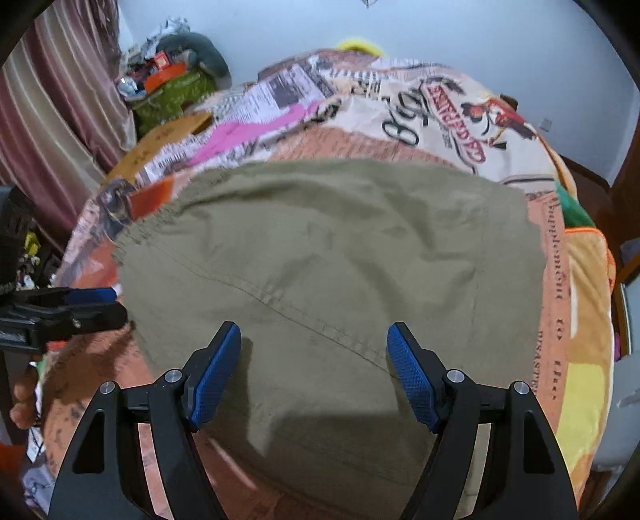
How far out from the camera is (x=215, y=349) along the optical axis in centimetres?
9.1

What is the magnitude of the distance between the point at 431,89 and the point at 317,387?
572 millimetres

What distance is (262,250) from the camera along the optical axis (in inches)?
6.71

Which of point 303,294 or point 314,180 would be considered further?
point 314,180

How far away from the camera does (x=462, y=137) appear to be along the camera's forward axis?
30.5cm

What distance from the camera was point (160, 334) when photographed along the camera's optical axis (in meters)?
0.135

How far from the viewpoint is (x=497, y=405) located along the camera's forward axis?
0.055 meters

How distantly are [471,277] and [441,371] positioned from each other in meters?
0.106

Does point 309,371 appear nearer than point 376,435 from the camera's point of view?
No

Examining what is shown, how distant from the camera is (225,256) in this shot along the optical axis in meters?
0.172

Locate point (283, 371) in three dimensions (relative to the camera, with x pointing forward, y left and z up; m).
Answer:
(0.123, 0.016, -0.057)

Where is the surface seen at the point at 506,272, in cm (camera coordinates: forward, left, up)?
(14.8, -15.1, -0.6)

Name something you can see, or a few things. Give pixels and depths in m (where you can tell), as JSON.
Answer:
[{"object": "plain pale wall", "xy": [440, 36]}, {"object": "bed", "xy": [459, 119], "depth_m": 0.335}, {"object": "striped curtain", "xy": [60, 112]}]

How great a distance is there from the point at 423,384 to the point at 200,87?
6.066 ft

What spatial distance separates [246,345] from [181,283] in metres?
0.073

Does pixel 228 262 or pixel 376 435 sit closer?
pixel 376 435

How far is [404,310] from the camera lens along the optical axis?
14.2 cm

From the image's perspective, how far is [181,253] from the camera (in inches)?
7.07
